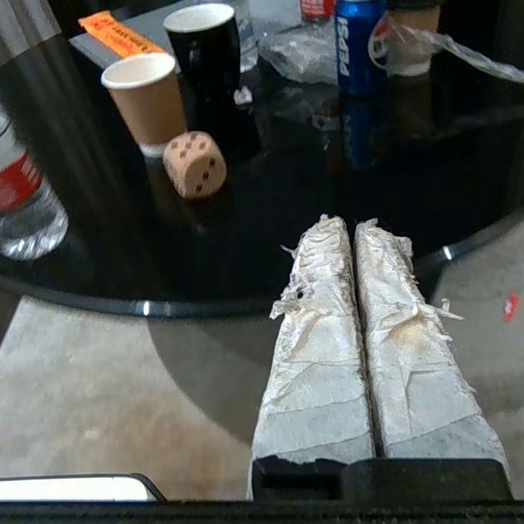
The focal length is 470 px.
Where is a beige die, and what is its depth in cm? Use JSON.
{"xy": [195, 164], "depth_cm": 45.8}
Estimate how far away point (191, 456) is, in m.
0.727
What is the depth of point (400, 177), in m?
0.478
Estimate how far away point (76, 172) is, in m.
0.546
